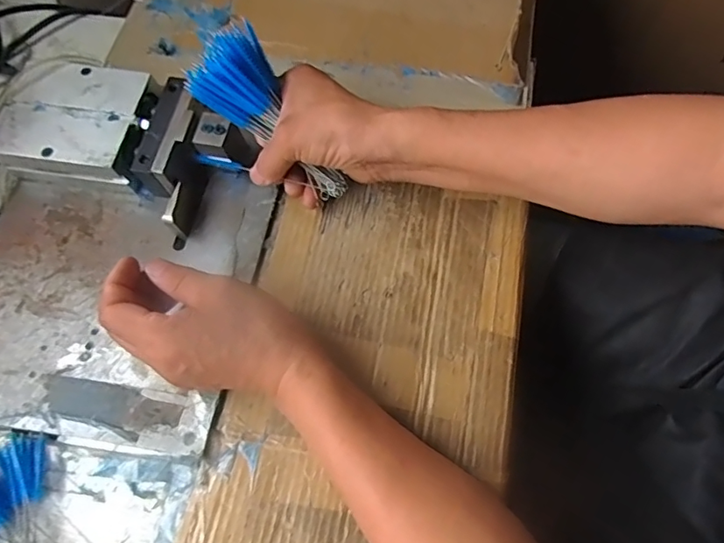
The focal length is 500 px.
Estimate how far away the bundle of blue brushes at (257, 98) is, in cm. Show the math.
Endpoints: (221, 28), (327, 200)
Real size ≈ 15.8 cm
Size in the image = √((327 - 221)² + (200 - 28)²) = 202 px
Depth = focal length · real size / size in the image = 500 · 15.8 / 202 = 39.1 cm
